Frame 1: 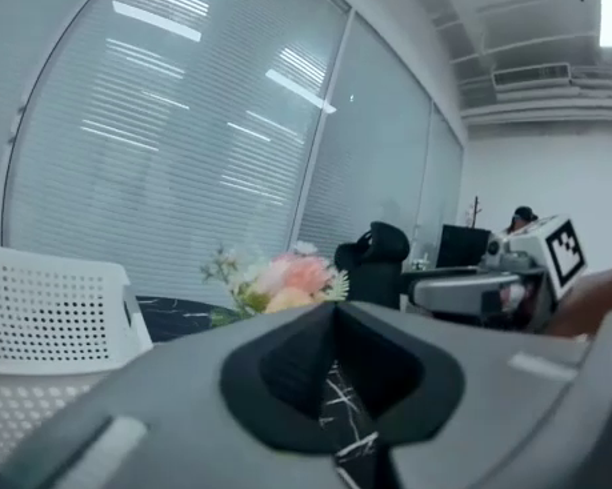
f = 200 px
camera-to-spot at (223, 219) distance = 717 mm
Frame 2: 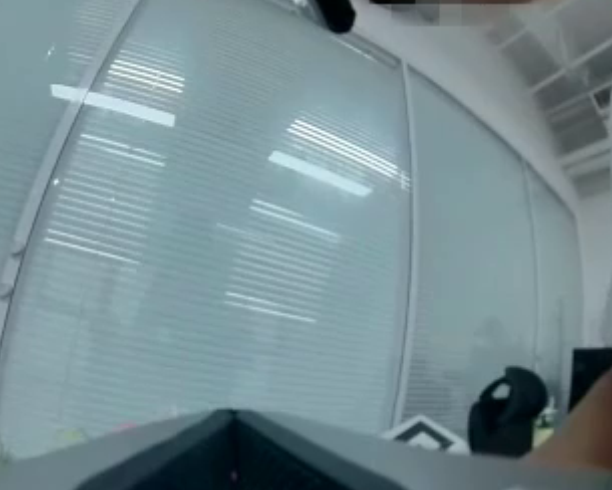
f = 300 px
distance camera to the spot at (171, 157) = 695 mm
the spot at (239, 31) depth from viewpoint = 920 mm
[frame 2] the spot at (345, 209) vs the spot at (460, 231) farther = the spot at (460, 231)
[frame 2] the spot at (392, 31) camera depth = 1403 mm
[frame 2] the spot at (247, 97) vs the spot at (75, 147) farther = the spot at (247, 97)
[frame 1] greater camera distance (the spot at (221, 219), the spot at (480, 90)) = the spot at (480, 90)
